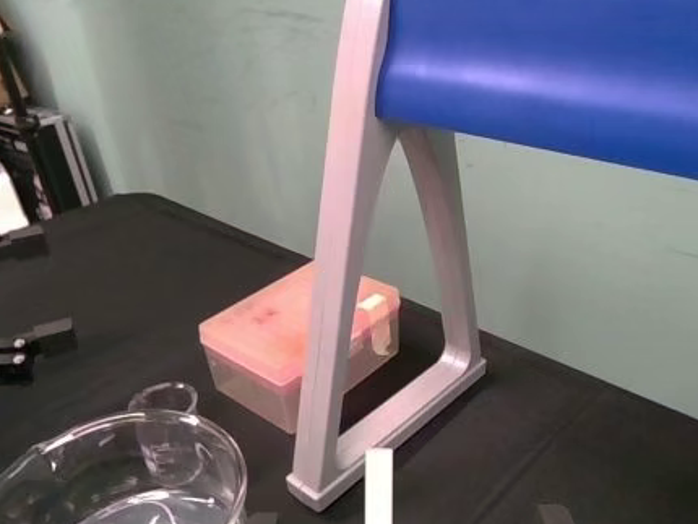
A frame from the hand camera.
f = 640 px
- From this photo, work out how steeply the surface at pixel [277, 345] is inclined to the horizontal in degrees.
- 1 degree
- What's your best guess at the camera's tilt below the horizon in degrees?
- 28 degrees
